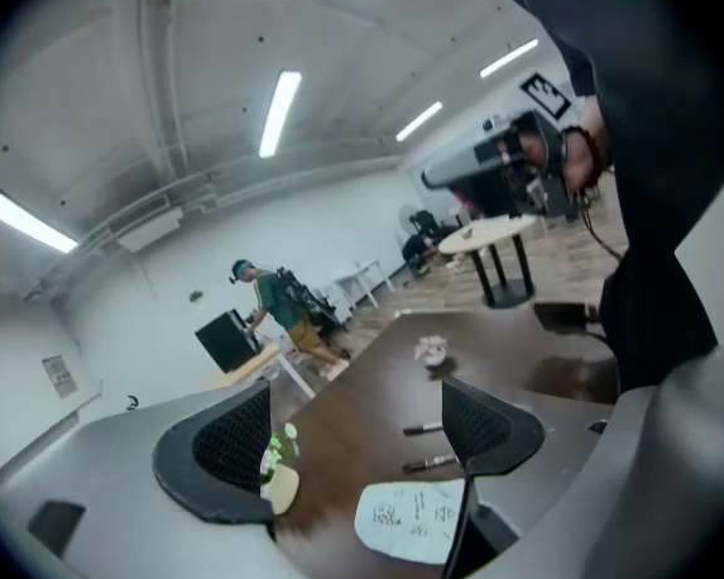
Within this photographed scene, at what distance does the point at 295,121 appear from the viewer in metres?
2.647

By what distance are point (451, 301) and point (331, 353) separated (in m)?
1.668

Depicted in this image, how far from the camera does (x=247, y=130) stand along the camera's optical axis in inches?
86.18

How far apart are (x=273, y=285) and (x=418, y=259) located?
297.6cm

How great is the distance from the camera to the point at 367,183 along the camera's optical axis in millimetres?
4498

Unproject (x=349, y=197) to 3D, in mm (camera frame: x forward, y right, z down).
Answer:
(4167, -288, -2123)

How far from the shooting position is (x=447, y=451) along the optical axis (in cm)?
29.0

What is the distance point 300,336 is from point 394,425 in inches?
67.28

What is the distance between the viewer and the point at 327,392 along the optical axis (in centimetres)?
65.8

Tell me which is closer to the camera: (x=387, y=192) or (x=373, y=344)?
(x=373, y=344)

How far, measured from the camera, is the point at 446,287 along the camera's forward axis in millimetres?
2829

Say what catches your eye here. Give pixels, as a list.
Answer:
- mint-green flat fabric pencil pouch (413, 524)

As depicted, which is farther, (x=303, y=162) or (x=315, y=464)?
(x=303, y=162)

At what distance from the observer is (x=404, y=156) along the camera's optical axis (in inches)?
191.84

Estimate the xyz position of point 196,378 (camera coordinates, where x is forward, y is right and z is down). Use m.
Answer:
(2.284, -2.598, 1.412)

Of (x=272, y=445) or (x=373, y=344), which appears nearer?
(x=272, y=445)

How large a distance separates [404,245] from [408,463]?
14.270ft

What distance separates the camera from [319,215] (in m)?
3.718
